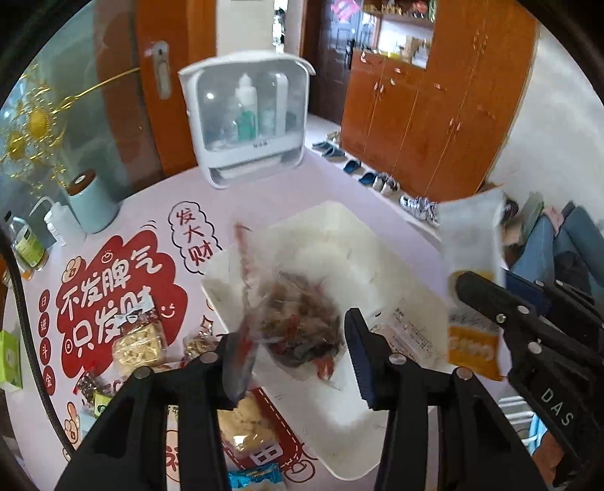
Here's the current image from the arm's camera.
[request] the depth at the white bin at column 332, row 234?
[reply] Around 40.3 cm.
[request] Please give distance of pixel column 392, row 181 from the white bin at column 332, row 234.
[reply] That's roughly 156.3 cm.
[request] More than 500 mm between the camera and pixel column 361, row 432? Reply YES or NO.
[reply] NO
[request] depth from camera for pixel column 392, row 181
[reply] It's roughly 169.5 cm from the lens.
